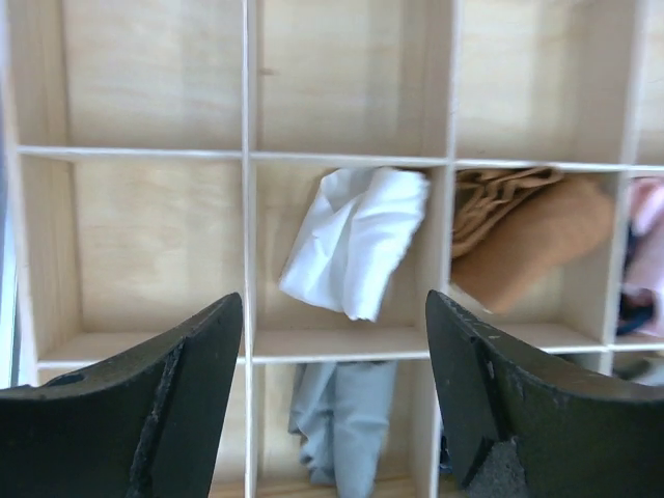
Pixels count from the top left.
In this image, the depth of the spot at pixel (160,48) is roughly 23.6 cm.
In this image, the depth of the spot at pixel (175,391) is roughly 8.8 cm.
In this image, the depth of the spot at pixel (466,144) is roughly 26.9 cm.
